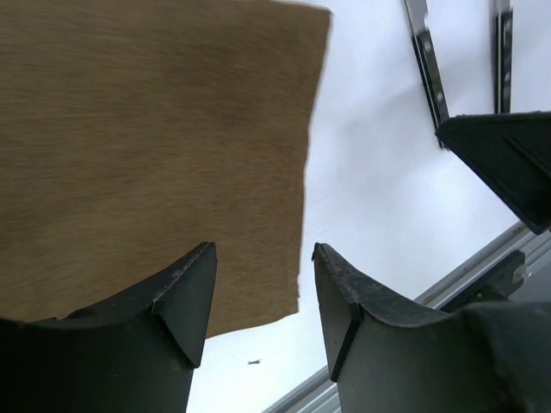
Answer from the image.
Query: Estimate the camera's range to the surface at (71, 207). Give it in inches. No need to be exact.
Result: 8 inches.
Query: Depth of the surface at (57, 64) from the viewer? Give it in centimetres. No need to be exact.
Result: 17 centimetres.
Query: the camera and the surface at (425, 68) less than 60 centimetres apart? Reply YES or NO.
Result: YES.
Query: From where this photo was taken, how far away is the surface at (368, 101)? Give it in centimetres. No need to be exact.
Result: 27 centimetres.
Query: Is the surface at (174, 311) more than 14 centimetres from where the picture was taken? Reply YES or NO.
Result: NO.
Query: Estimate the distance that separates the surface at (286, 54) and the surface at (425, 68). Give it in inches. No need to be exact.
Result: 5 inches.
